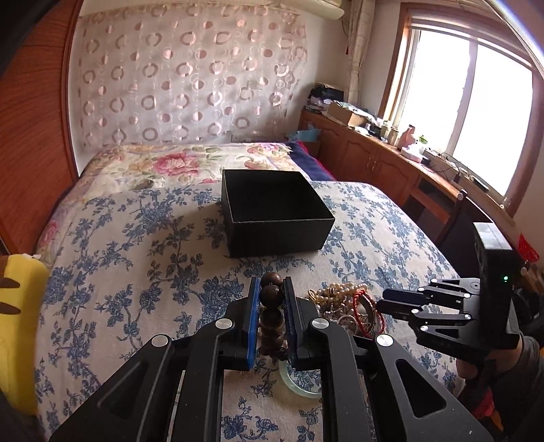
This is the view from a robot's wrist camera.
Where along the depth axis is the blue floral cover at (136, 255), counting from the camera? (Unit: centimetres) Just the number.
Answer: 22.4
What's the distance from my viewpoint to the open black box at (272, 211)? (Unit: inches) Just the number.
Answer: 13.1
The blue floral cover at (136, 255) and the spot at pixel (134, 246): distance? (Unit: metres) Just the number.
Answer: 0.018
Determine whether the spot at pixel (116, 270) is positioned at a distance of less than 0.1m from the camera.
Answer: No
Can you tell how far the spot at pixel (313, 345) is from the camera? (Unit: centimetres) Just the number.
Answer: 6.5
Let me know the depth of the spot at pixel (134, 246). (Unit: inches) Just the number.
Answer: 9.2
